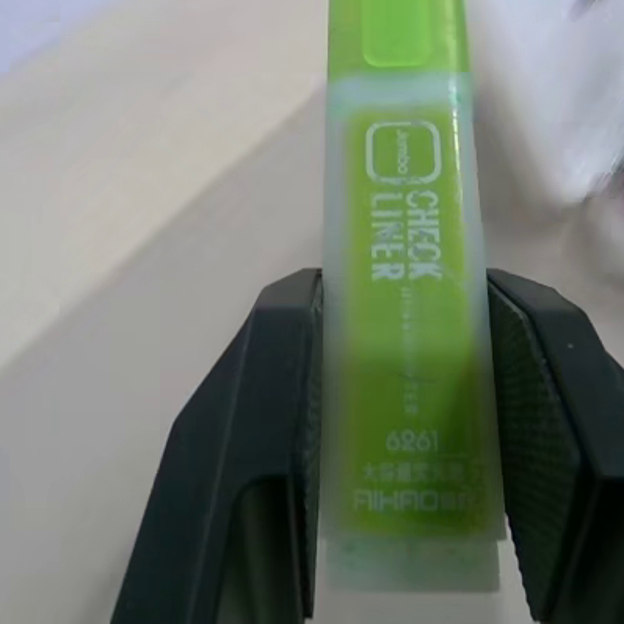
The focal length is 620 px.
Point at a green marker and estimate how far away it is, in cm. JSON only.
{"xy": [411, 413], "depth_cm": 8.0}
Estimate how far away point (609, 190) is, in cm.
22.8
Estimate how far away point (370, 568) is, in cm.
7.8
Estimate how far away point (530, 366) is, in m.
0.07
